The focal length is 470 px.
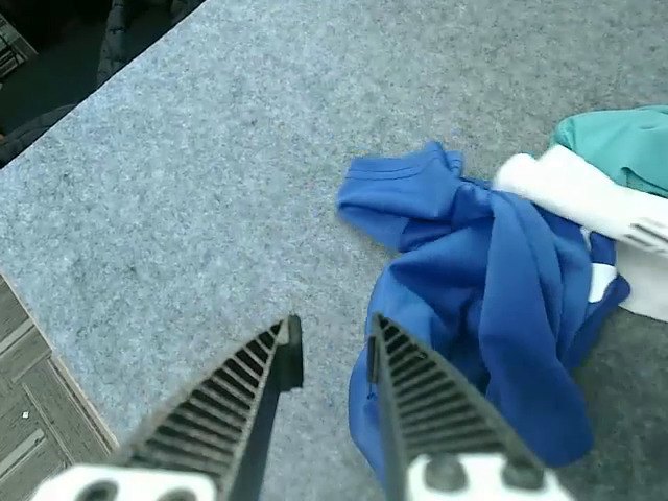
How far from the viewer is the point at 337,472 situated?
28.1 centimetres

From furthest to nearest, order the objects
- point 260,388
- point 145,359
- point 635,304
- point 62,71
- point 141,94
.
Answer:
point 62,71, point 141,94, point 145,359, point 635,304, point 260,388

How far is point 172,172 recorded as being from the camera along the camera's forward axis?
36.7 centimetres

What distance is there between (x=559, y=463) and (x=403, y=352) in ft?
0.661

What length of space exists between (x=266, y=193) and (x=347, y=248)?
0.249ft

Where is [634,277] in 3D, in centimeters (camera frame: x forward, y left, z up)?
(28.2, -18.0, -1.4)

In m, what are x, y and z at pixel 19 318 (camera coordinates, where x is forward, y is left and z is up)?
(1.094, 0.726, -0.152)

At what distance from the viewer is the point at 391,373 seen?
0.347 feet

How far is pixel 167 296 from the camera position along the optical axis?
333 mm

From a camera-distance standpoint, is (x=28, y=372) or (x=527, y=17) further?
(x=28, y=372)

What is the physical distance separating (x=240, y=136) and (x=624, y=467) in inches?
13.16

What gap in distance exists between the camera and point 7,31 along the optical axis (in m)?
1.056

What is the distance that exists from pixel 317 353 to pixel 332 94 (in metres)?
0.202

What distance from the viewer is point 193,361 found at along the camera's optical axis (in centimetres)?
31.5

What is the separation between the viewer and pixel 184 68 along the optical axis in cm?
40.1

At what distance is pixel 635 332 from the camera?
0.934 ft

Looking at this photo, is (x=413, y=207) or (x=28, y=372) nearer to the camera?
(x=413, y=207)

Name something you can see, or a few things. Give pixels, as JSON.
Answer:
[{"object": "blue shirt", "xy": [491, 282]}]
